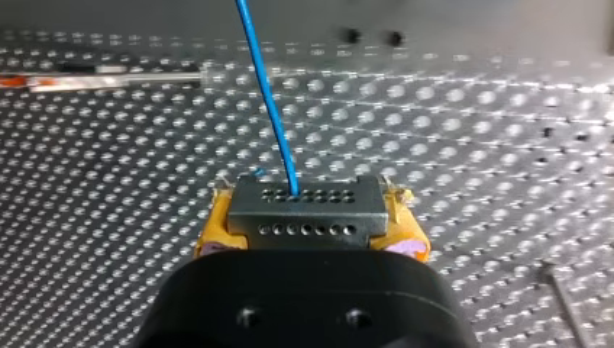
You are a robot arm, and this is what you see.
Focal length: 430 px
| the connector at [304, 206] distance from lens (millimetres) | 118 |
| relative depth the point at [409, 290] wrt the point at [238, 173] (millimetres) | -289 |
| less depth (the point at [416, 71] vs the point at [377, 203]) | point at [377, 203] |
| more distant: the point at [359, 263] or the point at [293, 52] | point at [293, 52] |
